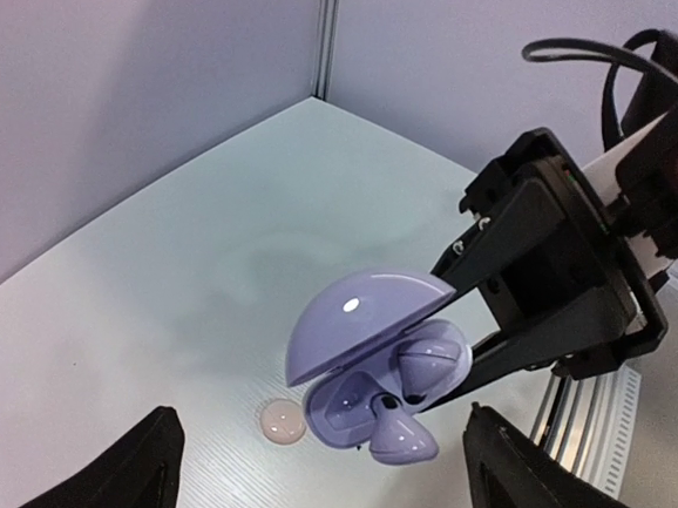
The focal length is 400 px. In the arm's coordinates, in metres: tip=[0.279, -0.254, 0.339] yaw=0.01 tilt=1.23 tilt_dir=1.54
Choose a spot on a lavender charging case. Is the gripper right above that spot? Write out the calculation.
Lavender charging case: pixel (350, 331)
Going straight down, the gripper lands at: (322, 434)
Error right in the picture ≈ 0.003 m
Error up in the picture ≈ 0.016 m
Picture right, in the arm's axes = (cos(yaw), sin(yaw)) = (cos(0.01), sin(0.01)) = (1.000, 0.010)
Picture up, in the arm's axes = (-sin(yaw), cos(yaw)) = (-0.010, 1.000)
Move = error right * picture right + error up * picture up = 0.003 * (1.000, 0.010) + 0.016 * (-0.010, 1.000) = (0.003, 0.016) m
Goal = tip + move = (0.279, -0.254) + (0.003, 0.016) = (0.282, -0.238) m
Distance to move = sqrt(0.003^2 + 0.016^2) = 0.016 m
Lined up (within 0.02 m)? 0.016 < 0.02, so yes
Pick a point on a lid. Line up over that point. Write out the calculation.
Lid: pixel (370, 305)
Going straight down, the gripper lands at: (322, 434)
Error right in the picture ≈ 0.007 m
Error up in the picture ≈ 0.022 m
Picture right, in the arm's axes = (cos(yaw), sin(yaw)) = (cos(0.01), sin(0.01)) = (1.000, 0.010)
Picture up, in the arm's axes = (-sin(yaw), cos(yaw)) = (-0.010, 1.000)
Move = error right * picture right + error up * picture up = 0.007 * (1.000, 0.010) + 0.022 * (-0.010, 1.000) = (0.007, 0.022) m
Goal = tip + move = (0.279, -0.254) + (0.007, 0.022) = (0.286, -0.232) m
Distance to move = sqrt(0.007^2 + 0.022^2) = 0.023 m
Already lined up (within 0.02 m)? 0.023 >= 0.02, so no
